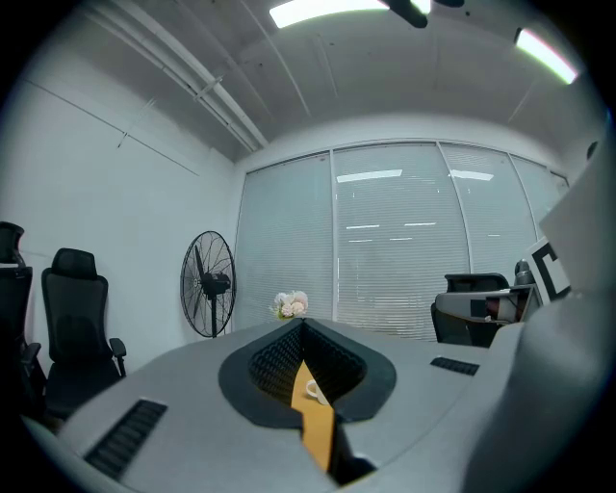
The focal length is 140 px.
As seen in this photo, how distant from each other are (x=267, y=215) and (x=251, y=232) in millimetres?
257

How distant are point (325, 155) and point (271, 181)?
0.66 meters

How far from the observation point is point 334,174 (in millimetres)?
1311

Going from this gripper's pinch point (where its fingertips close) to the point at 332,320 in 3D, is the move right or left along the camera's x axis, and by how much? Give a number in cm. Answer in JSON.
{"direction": "right", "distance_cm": 20.2}

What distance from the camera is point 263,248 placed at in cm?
143.5

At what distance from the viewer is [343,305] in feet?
3.60

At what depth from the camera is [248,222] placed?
1.56 meters

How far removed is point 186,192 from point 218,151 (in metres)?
0.81

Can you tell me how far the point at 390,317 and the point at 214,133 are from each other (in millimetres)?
2852

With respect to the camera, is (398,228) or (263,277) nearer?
(398,228)

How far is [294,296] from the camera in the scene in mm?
528

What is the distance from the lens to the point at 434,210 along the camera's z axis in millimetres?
959

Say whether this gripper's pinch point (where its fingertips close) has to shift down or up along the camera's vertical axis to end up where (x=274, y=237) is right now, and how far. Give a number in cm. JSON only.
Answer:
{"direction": "up", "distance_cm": 14.8}

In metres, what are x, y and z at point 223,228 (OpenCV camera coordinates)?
(-1.026, -0.227, 1.652)

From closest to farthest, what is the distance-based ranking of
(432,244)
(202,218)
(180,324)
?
(432,244)
(180,324)
(202,218)

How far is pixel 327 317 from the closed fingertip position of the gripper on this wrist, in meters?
1.15

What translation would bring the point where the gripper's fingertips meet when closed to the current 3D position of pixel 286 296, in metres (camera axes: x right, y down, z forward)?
(-0.084, 0.131, 0.415)

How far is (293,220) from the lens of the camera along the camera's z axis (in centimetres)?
137.7

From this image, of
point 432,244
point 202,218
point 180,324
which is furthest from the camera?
point 202,218

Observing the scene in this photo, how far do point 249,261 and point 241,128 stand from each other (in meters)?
1.61

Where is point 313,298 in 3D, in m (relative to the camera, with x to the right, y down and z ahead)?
(0.057, 0.432, 1.185)

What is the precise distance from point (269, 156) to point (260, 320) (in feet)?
6.24

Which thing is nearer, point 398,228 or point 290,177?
point 398,228

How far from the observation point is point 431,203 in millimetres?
974

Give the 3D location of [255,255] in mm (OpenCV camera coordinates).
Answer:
(-529, 91, 1456)

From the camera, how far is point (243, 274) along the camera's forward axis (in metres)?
1.47
